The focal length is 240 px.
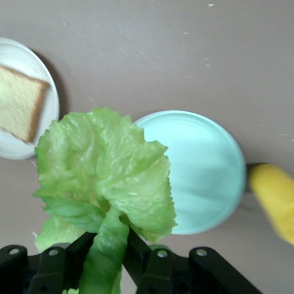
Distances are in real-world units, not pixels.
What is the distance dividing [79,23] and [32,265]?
36.6 centimetres

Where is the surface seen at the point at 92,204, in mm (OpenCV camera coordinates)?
(-31, 33, 134)

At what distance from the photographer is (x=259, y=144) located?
36.2 centimetres

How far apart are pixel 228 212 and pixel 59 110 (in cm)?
32.3

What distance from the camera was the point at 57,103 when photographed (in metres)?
0.376

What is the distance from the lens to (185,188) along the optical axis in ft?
1.279

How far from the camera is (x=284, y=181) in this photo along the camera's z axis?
295 mm

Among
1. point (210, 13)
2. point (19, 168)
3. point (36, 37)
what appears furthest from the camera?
point (19, 168)

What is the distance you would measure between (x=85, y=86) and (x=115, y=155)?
0.950 feet

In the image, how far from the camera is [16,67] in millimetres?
390

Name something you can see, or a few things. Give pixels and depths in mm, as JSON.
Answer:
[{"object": "mint-green plate", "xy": [208, 171], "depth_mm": 377}, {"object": "ruffled lettuce leaf", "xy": [103, 174], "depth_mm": 131}]

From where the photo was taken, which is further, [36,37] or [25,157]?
[25,157]

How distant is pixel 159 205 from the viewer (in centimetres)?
13.5

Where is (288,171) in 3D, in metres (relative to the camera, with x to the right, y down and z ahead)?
(0.208, 0.037, 0.363)

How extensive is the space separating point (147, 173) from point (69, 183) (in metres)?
0.044

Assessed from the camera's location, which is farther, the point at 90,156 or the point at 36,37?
the point at 36,37

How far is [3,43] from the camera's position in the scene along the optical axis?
14.51 inches

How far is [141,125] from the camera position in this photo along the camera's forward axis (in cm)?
36.6
